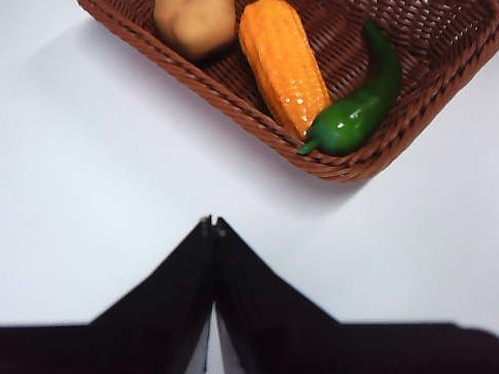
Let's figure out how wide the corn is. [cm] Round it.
Close to 4 centimeters.

